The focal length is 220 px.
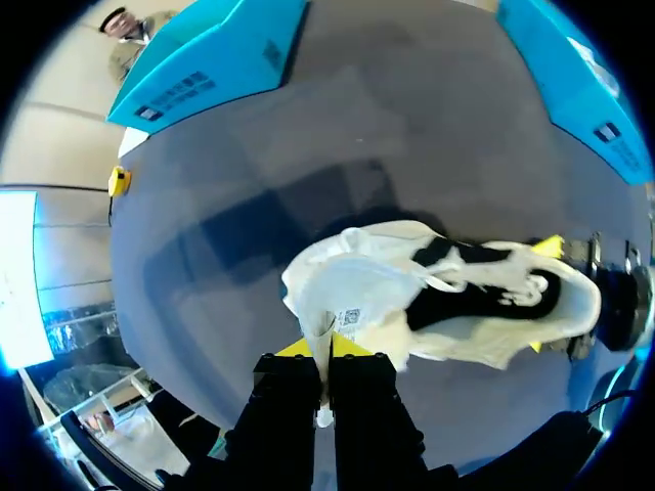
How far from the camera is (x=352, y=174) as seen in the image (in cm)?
22.0

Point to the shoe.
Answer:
(481, 307)

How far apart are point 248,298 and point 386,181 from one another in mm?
217

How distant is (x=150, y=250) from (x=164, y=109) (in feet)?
0.890

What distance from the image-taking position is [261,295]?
10.10 inches

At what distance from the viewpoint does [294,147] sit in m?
0.236

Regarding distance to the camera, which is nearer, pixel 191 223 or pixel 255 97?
pixel 255 97

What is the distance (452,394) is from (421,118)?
1.109 feet

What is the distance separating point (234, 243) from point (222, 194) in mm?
72

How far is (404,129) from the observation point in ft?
0.659

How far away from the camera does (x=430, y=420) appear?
0.202 metres

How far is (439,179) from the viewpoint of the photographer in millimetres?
195

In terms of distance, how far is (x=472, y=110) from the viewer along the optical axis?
17.4 cm

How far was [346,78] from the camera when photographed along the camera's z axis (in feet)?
0.698

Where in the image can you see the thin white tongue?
(344, 297)

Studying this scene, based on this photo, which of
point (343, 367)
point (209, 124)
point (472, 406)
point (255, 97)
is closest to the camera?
point (343, 367)

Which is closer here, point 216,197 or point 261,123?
point 261,123

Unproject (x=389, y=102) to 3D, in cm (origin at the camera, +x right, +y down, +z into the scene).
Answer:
(7.5, -17.3, 20.2)

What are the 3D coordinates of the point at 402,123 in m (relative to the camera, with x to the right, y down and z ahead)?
(0.086, -0.142, 0.201)
